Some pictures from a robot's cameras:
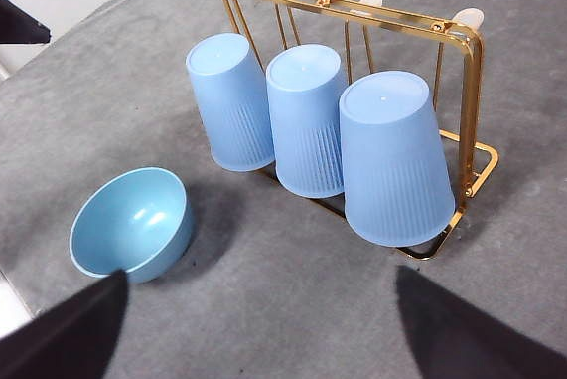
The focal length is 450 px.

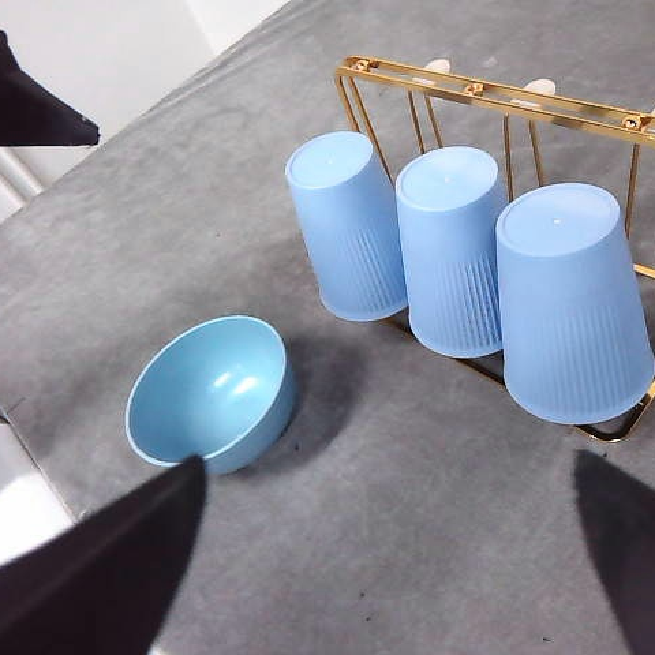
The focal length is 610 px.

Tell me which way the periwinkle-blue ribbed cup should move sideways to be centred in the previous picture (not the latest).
left
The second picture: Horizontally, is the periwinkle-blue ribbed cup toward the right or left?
right
